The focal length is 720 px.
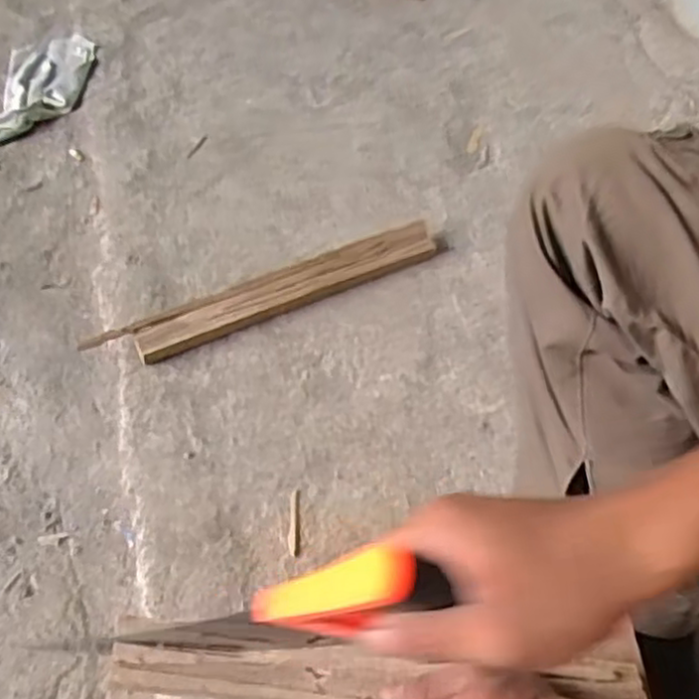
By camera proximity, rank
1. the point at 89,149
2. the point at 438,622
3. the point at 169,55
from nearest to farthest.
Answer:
the point at 438,622
the point at 89,149
the point at 169,55

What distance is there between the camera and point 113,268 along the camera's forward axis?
3.150 ft

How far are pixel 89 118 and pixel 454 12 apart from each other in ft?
2.394

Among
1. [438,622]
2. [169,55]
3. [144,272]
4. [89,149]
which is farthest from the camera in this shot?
[169,55]

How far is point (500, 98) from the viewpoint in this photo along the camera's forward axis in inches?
47.97

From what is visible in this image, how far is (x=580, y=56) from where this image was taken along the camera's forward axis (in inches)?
51.22

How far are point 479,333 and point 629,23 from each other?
33.54 inches

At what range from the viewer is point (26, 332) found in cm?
90.4

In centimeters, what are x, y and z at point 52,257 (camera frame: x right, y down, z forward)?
(-41.6, -12.8, 97.3)

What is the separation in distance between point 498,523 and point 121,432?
0.594 meters

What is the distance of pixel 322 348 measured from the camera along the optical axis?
91.2 cm

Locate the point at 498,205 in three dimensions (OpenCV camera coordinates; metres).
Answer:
(0.221, -0.216, 1.069)

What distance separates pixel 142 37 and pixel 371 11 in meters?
0.436

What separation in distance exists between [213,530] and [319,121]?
684 mm

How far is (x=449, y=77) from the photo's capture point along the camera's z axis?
1.238 metres

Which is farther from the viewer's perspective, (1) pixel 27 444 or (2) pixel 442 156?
(2) pixel 442 156

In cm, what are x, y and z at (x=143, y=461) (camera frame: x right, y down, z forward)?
(-23.2, 12.5, 80.3)

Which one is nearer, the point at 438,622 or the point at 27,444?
the point at 438,622

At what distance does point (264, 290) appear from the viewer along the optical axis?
2.984 ft

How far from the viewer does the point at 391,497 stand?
2.688 ft

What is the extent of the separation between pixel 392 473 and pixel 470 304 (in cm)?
25.9

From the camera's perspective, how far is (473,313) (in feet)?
3.102

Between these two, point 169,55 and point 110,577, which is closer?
point 110,577
